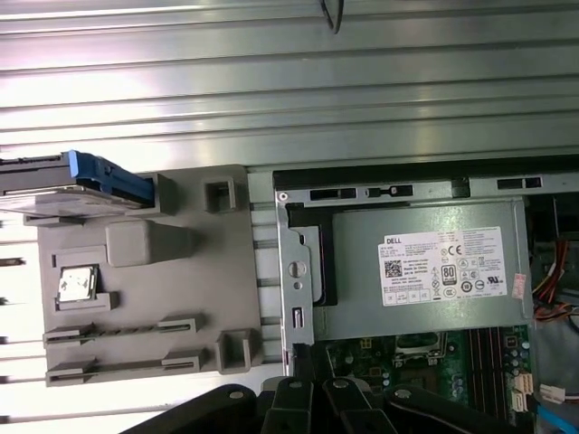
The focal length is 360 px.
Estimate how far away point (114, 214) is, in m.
0.358
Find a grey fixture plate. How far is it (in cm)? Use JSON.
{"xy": [210, 284], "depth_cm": 36.4}
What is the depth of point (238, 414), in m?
0.100
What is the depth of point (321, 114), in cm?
38.2
